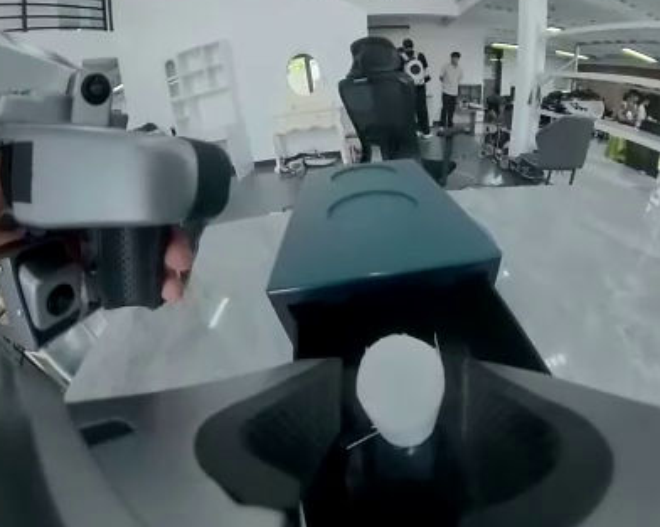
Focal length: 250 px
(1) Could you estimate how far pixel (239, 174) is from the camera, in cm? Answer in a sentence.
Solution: The z-distance from the camera to pixel (239, 174) is 353.7 cm.
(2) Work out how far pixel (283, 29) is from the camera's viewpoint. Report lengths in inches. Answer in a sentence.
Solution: Pixel (283, 29) is at a depth of 103.7 in.
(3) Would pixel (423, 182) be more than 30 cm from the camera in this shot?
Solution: No
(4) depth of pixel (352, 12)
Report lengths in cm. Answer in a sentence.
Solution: In camera coordinates, pixel (352, 12) has a depth of 241.2 cm.
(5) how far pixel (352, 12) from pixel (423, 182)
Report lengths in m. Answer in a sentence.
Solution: The 3D distance between pixel (352, 12) and pixel (423, 182) comes to 3.786 m.
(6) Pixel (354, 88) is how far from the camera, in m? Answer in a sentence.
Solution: From where the picture was taken, pixel (354, 88) is about 1.122 m away.
